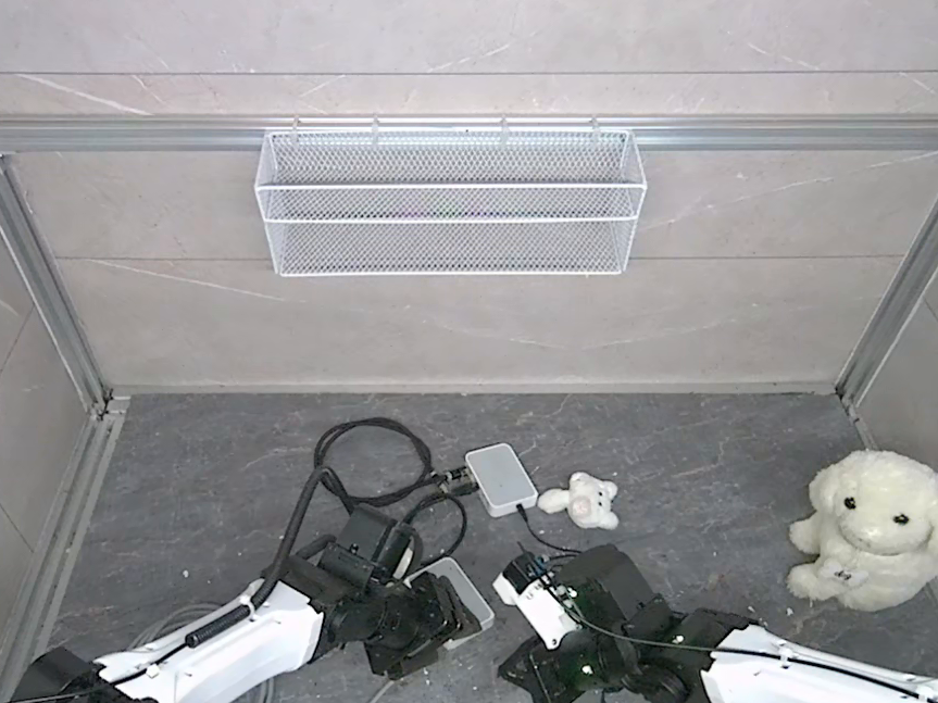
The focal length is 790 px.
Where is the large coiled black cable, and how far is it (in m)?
(346, 426), 1.187 m
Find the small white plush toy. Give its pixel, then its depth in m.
(586, 500), 1.052 m
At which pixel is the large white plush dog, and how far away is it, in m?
(878, 534), 0.869 m
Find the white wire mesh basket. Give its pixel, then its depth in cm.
(448, 212), 96.3 cm
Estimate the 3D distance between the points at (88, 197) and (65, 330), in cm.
21.7
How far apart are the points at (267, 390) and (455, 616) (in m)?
0.611
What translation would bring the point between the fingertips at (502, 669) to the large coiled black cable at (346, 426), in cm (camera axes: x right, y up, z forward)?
-20.8, 27.6, 33.2
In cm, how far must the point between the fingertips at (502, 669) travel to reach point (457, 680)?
9.6
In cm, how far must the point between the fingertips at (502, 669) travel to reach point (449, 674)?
10.5
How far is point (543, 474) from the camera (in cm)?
113.3
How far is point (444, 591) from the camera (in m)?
0.803
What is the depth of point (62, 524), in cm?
113.3
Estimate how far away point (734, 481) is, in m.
1.127
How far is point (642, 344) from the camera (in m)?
1.210
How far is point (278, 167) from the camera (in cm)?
94.8
